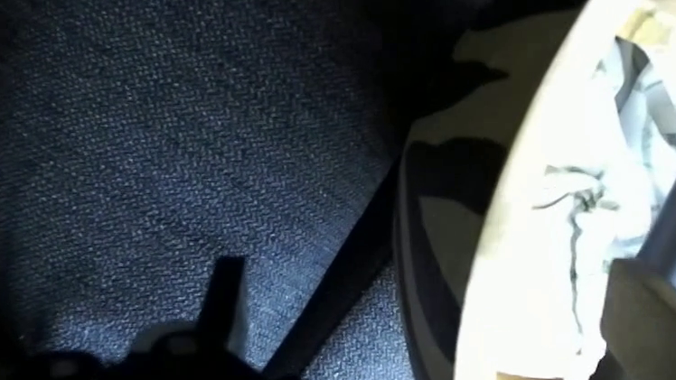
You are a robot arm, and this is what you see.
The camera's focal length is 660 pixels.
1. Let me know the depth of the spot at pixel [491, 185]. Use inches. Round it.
7 in
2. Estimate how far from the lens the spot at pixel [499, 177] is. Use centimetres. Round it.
16 cm
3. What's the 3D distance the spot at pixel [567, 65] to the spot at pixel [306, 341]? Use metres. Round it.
0.23 m
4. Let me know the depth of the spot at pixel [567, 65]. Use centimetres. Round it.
16 cm
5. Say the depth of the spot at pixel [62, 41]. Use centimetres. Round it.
28 cm
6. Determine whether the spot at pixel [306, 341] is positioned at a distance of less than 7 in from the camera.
No
